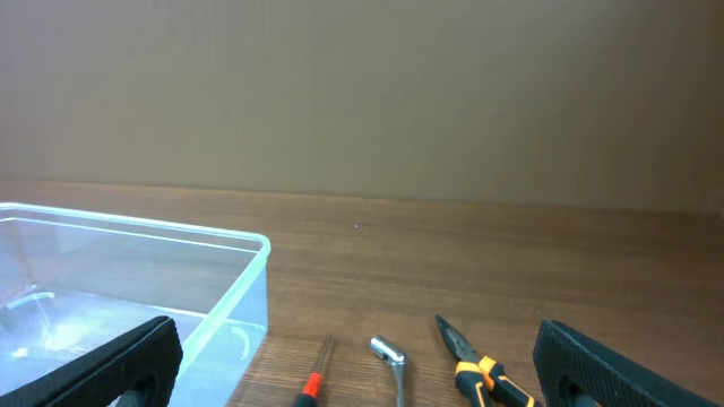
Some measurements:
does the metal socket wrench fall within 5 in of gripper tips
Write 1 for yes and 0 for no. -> 0
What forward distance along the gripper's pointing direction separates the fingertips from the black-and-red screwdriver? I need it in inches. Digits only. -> 5.0
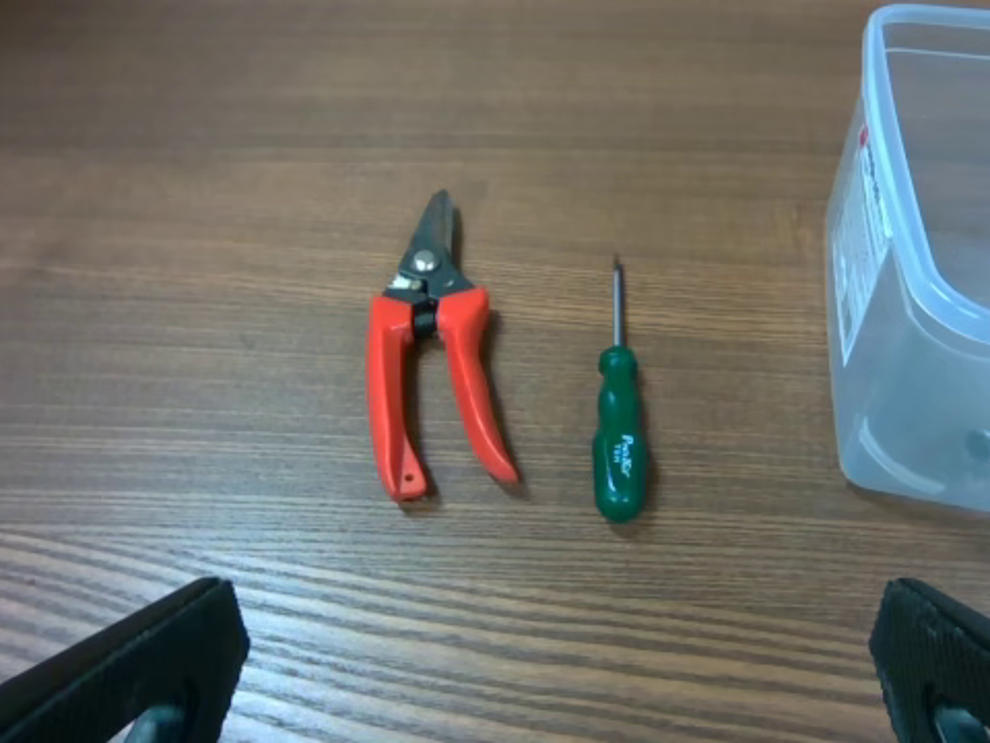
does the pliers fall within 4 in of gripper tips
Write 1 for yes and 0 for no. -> 0
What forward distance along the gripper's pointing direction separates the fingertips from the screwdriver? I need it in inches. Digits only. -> 5.1
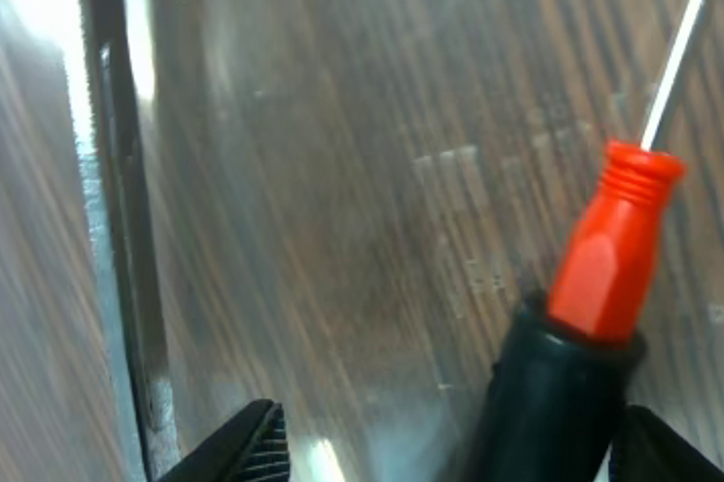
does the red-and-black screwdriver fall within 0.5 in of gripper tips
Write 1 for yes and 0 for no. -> 0
